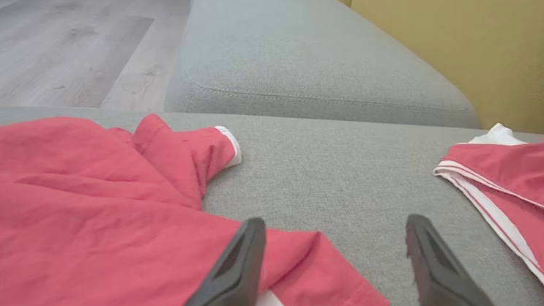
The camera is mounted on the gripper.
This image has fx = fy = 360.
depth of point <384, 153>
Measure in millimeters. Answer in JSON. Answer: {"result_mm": 338}
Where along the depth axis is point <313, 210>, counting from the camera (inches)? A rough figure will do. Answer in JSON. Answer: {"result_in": 10}
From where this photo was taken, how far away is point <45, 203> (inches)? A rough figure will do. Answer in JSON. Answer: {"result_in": 7}
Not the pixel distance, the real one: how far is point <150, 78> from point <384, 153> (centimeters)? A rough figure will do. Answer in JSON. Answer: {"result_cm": 129}
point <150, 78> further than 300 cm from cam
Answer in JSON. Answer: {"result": false}
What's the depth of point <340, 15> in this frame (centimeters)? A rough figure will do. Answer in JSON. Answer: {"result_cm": 108}
